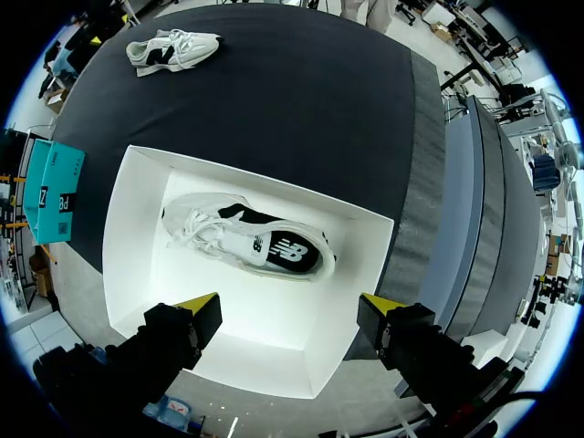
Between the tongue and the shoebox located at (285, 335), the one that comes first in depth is the tongue.
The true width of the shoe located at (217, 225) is 3.3 inches.
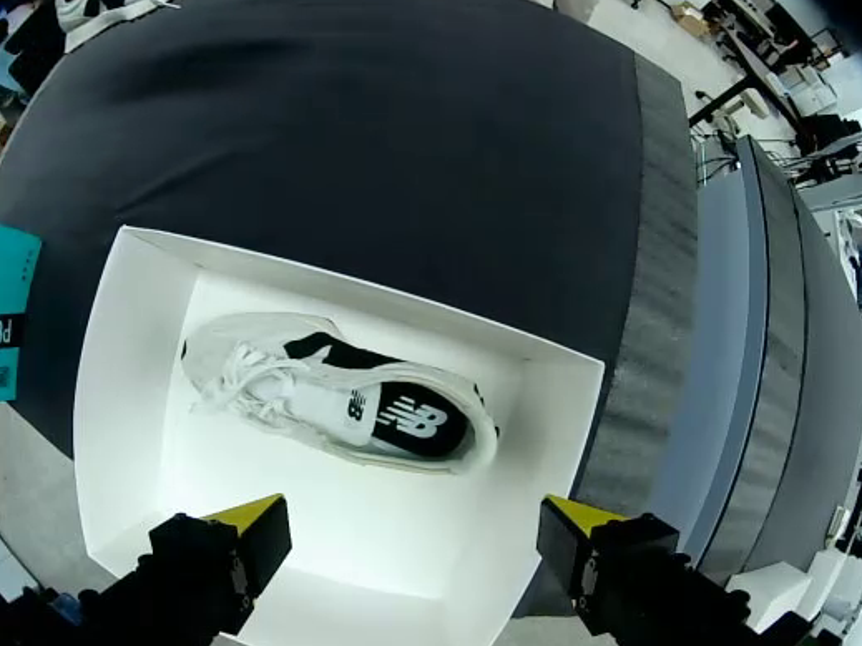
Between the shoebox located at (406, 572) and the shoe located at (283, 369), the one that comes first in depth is the shoe.
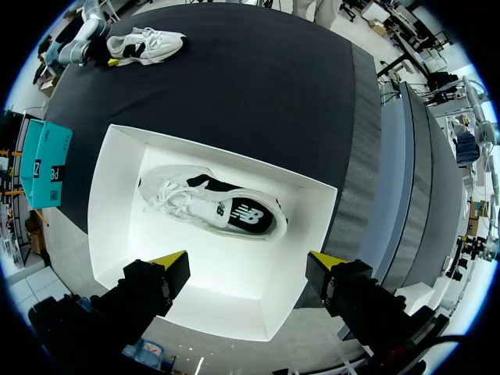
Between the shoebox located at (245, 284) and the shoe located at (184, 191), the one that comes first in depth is the shoe.
